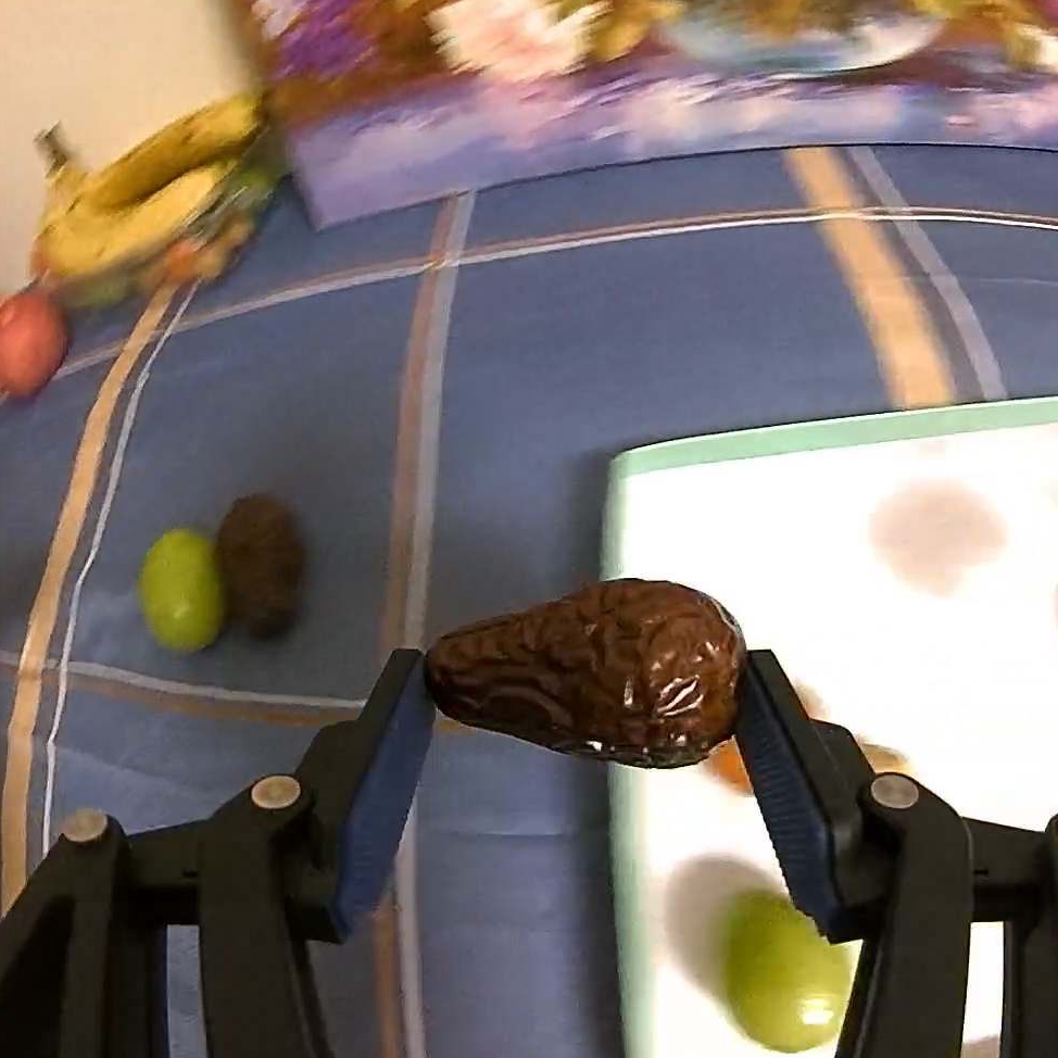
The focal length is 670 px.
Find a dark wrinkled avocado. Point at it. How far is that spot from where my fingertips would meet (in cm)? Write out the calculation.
Where the fingertips would meet: at (582, 677), depth ≈ 12.9 cm
Dark wrinkled avocado: at (619, 670), depth ≈ 10.2 cm
Ahead = object depth − fingertip depth = 10.2 − 12.9 = -2.7 cm
Right of the fingertips ≈ 0.6 cm
Down from the fingertips ≈ -0.9 cm
Distance = √(ahead² + right² + down²) = √((-2.7)² + 0.6² + (-0.9)²) = 2.9 cm
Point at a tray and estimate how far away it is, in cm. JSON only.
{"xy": [933, 568], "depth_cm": 21.1}
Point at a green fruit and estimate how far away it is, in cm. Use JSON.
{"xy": [178, 578], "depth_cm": 23.3}
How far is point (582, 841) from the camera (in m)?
0.191
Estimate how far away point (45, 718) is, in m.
0.245
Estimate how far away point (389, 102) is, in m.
0.327
